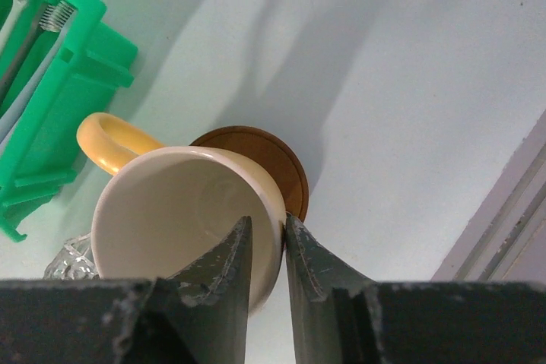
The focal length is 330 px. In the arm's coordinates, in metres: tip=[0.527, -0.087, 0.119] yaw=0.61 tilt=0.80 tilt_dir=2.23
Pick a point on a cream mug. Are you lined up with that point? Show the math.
Cream mug: pixel (179, 193)
Going straight down, the gripper lands at: (267, 221)
Gap right in the picture ≈ -0.049 m
Gap up in the picture ≈ 0.010 m
Picture right, in the arm's axes = (cos(yaw), sin(yaw)) = (cos(0.61), sin(0.61)) = (0.820, 0.573)
Picture up, in the arm's axes = (-sin(yaw), cos(yaw)) = (-0.573, 0.820)
Move = gap right * picture right + gap up * picture up = -0.049 * (0.820, 0.573) + 0.010 * (-0.573, 0.820) = (-0.046, -0.020) m
New position = tip + move = (0.527, -0.087) + (-0.046, -0.020) = (0.481, -0.107) m
Distance to move = sqrt((-0.046)^2 + (-0.020)^2) = 0.050 m
Lined up (within 0.02 m)? 0.050 >= 0.02, so no
